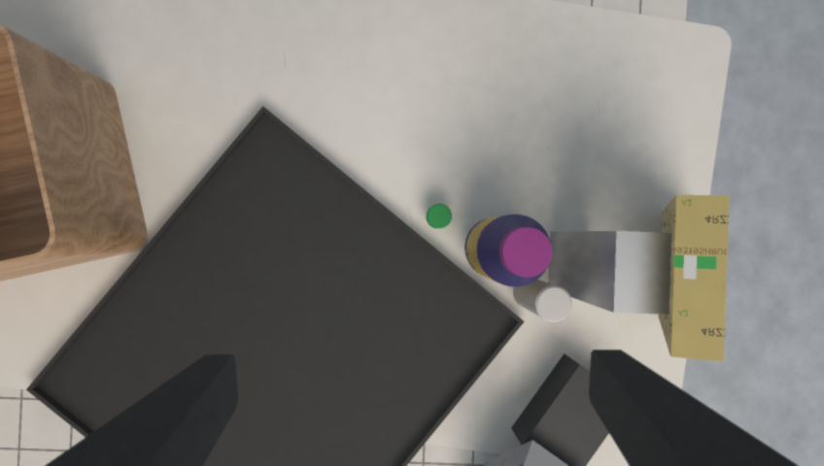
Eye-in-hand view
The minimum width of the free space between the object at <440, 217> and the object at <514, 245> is 0.02 metres.
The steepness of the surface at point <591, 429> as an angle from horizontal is 0°.
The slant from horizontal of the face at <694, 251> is 22°.
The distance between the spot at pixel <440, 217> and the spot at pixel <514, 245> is 0.11 metres.
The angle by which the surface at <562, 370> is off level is 90°.
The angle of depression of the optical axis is 88°.
